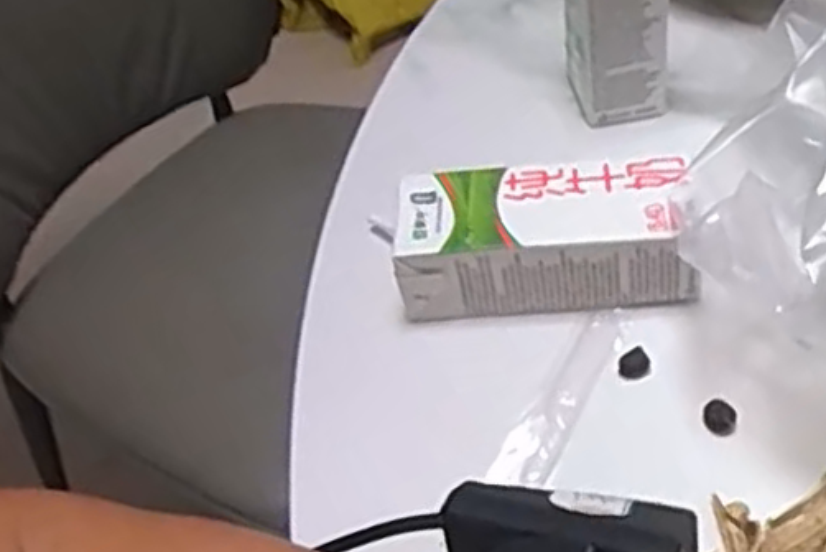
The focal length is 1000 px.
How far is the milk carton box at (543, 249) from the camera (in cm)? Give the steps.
Edges: (391, 249), (677, 228)
Actual size: about 11.7 cm
Size in pixels = sqrt((677 - 391)^2 + (249 - 228)^2) = 287 px
Depth = focal length * actual size / size in pixels = 1000 * 11.7 / 287 = 40.8 cm
